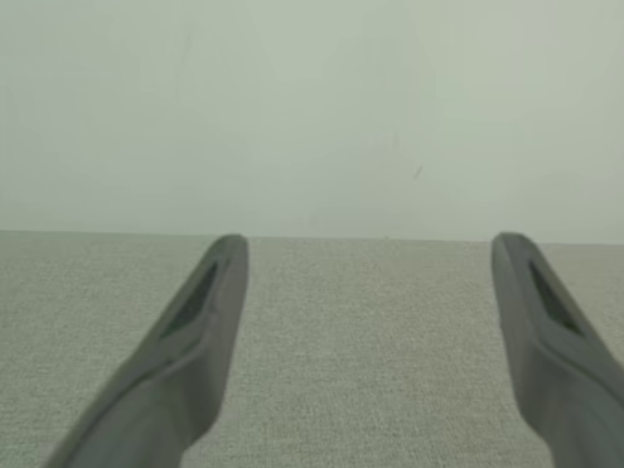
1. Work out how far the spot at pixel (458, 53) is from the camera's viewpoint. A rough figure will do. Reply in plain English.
About 67 cm from the camera.
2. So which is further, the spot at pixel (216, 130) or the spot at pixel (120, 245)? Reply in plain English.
The spot at pixel (216, 130) is further.
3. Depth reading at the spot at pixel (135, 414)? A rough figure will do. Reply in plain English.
Estimated at 7 cm.
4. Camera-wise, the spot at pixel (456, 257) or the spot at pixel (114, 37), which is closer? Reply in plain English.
The spot at pixel (456, 257) is nearer.
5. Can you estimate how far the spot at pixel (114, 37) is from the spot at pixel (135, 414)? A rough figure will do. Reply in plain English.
roughly 63 cm
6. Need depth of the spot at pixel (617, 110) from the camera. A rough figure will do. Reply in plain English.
The camera is 71 cm from the spot at pixel (617, 110).
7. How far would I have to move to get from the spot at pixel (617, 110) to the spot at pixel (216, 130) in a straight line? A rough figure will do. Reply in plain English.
roughly 47 cm
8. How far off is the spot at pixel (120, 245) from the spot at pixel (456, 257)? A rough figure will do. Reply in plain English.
Approximately 25 cm.
